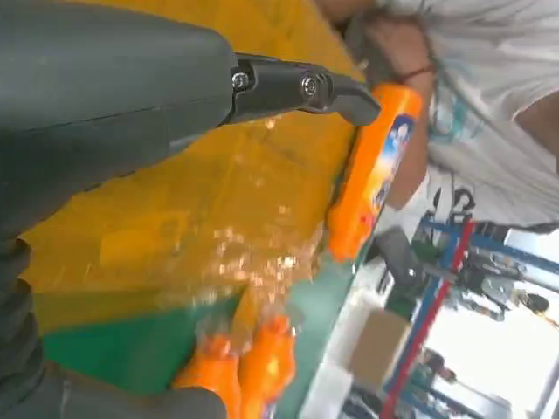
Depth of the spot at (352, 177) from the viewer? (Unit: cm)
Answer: 54.0
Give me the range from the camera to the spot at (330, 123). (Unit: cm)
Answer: 48.6
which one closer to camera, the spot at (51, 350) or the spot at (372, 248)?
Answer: spot at (51, 350)
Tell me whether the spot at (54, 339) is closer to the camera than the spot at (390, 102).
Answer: yes
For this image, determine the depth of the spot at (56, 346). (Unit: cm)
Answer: 26.5
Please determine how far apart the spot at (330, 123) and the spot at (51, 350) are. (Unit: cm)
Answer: 38.0
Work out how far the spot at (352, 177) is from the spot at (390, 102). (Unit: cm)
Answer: 11.8
